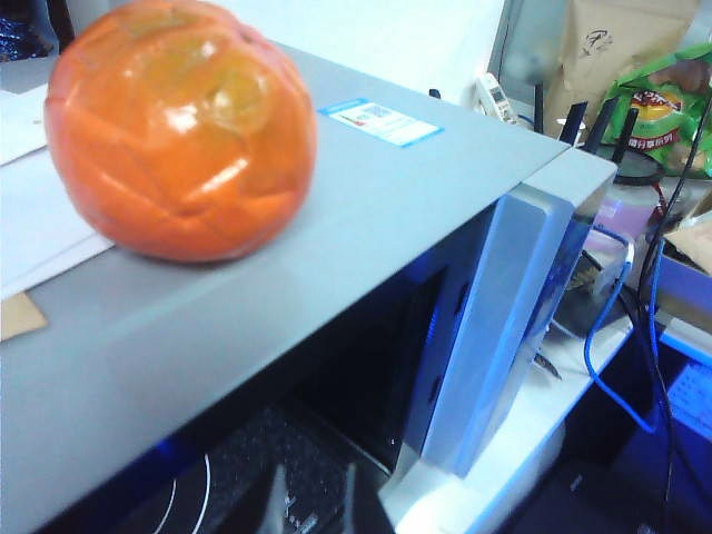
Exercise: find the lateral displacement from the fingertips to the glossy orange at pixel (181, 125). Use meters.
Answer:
Left 0.037 meters.
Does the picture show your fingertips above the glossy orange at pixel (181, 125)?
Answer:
No.
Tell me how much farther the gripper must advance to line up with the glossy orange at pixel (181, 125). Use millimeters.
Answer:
64 millimeters.
